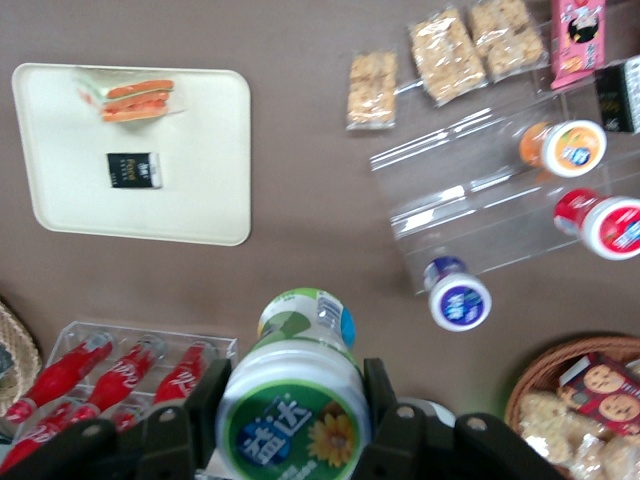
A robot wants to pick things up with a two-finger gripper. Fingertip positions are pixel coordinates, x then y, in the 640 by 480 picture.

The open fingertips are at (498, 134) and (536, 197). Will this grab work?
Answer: No

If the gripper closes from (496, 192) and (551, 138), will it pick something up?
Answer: No

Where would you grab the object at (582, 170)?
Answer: [[552, 183], [570, 111]]

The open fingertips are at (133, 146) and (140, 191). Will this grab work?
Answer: Yes

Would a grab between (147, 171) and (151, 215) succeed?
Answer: No

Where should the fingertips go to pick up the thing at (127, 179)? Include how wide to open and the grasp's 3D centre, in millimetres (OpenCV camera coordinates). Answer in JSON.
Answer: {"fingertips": [[135, 145], [141, 192]], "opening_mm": 74, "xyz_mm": [-298, -114, 613]}

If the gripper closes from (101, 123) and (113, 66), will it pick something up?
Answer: Yes

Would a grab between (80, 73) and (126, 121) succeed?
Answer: No

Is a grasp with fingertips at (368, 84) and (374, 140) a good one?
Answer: No

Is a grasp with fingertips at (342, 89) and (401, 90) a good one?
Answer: Yes

